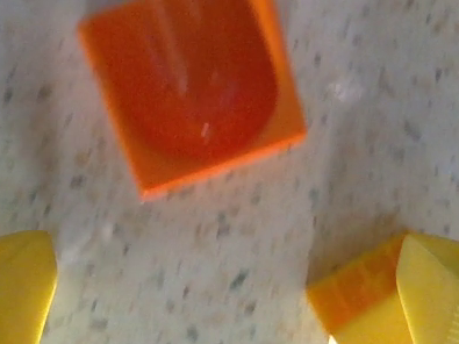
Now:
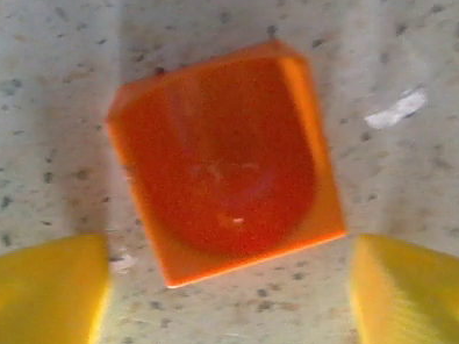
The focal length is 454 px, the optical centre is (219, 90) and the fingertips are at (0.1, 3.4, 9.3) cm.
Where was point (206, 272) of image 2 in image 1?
[176, 178]
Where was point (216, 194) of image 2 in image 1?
[185, 103]
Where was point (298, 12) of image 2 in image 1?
out of view
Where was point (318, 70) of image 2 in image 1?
out of view
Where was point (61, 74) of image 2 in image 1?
out of view
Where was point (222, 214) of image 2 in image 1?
[190, 122]
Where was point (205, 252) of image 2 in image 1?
[174, 159]
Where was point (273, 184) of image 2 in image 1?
[237, 92]
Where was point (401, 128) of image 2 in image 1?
[349, 51]
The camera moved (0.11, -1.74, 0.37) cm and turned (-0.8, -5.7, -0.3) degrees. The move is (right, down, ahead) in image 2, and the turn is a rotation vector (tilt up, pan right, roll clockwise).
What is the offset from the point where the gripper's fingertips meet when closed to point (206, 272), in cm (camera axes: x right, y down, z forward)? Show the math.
Same point in image 1: (176, 178)
Lens distortion: small
Corrected for the turn = (176, 178) rotated by (0.8, 5.7, 0.3) degrees = (221, 171)
Parallax in y = 171 − 272 = -101 px
Pixels from centre = 171 − 90 = 81 px
Depth = (focal length × move down − pixels from centre × move ahead) ÷ parallax = (454 × (-1.74) − 81 × 0.37) ÷ (-101) = (-789.96 − 29.97) ÷ (-101) = -819.93 ÷ (-101) = 8.1 cm
Right of the camera = (x − centre x) × depth ÷ focal length = (206 − 219) × 8.1 ÷ 454 = -0.2 cm
Down from the camera = (y − centre y) × depth ÷ focal length = (272 − 90) × 8.1 ÷ 454 = 3.2 cm
From the fingertips = (right, down, depth) − fingertips = (-0.2, 3.2, 8.1) − (0.1, 3.4, 9.3) = (-0.3, -0.2, -1.2) cm
Would the fingertips close on that exact spot? yes
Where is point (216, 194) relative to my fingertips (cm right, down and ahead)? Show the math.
Same point in image 1: (185, 103)
Lens distortion: small
Corrected for the turn = (185, 103) rotated by (0.8, 5.7, 0.3) degrees = (230, 97)
Parallax in y = 97 − 194 = -97 px
Pixels from centre = 97 − 90 = 7 px
Depth = (focal length × move down − pixels from centre × move ahead) ÷ parallax = (454 × (-1.74) − 7 × 0.37) ÷ (-97) = (-789.96 − 2.59) ÷ (-97) = -792.55 ÷ (-97) = 8.2 cm
Right of the camera = (x − centre x) × depth ÷ focal length = (216 − 219) × 8.2 ÷ 454 = -0.1 cm
Down from the camera = (y − centre y) × depth ÷ focal length = (194 − 90) × 8.2 ÷ 454 = 1.9 cm
From the fingertips = (right, down, depth) − fingertips = (-0.1, 1.9, 8.2) − (0.1, 3.4, 9.3) = (-0.2, -1.5, -1.1) cm
Would the fingertips close on that exact spot? no
